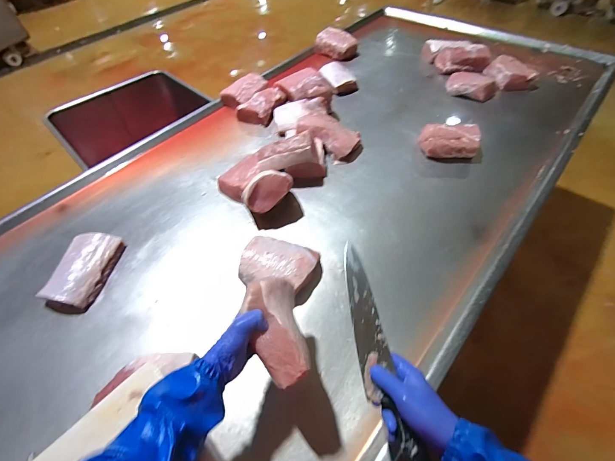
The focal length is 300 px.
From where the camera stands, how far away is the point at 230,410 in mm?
561

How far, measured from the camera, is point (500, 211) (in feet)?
2.668

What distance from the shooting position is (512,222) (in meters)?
0.778

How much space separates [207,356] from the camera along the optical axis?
1.388ft

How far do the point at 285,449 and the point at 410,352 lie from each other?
29.3cm

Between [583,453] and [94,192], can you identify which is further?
[583,453]

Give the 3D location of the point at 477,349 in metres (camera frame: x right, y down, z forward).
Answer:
(0.741, 0.518, 1.338)

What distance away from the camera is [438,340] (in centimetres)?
61.5

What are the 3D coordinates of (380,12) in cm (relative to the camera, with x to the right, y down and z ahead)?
(39.1, -118.1, 164.4)

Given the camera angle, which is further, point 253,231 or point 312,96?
point 312,96

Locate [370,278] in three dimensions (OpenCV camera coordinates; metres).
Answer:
(0.150, 0.115, 0.723)

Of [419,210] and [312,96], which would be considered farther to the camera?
[312,96]

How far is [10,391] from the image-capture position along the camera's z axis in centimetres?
58.6

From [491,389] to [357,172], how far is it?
1.093 m

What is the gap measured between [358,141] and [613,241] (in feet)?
4.950

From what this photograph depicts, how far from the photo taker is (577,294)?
1.584m

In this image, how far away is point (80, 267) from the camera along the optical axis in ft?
2.294

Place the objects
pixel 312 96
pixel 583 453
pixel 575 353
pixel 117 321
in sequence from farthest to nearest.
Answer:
1. pixel 575 353
2. pixel 583 453
3. pixel 312 96
4. pixel 117 321

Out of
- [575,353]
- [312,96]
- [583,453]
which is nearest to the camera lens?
[312,96]

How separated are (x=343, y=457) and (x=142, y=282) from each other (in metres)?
0.571

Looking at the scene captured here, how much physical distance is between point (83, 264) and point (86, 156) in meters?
1.123

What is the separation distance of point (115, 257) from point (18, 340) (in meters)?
0.253

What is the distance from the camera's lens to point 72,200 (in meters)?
0.912
